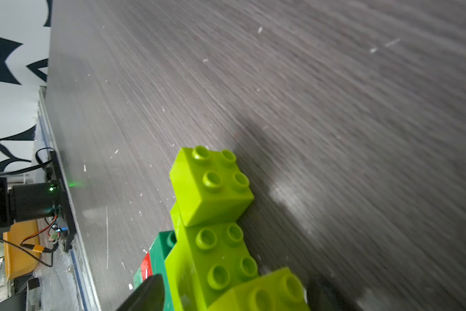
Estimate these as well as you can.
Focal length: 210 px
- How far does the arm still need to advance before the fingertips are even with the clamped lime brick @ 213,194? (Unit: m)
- 0.017 m more.
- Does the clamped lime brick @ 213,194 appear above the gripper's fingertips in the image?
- Yes.
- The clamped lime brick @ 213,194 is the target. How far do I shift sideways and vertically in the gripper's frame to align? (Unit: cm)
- Go 1.2 cm left and 3.4 cm up.
